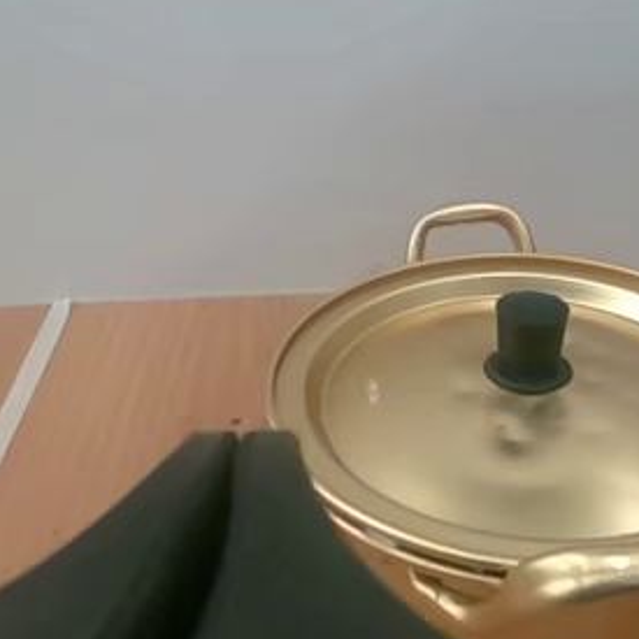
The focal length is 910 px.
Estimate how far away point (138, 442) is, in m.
0.39
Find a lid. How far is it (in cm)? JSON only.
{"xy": [496, 412], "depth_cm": 27.5}
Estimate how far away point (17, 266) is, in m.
0.49
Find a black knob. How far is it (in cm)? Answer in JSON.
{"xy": [526, 365], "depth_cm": 28.4}
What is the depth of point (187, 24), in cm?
43.8
